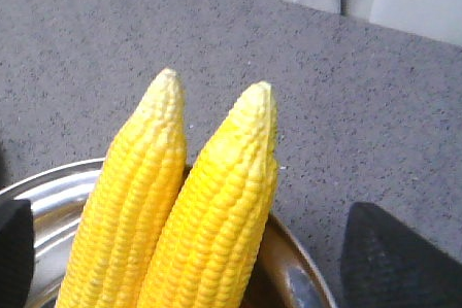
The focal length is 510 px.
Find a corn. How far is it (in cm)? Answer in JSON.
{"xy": [132, 199], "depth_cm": 23.7}
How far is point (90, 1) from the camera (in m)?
0.616
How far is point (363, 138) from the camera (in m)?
0.425
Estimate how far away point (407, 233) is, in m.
0.101
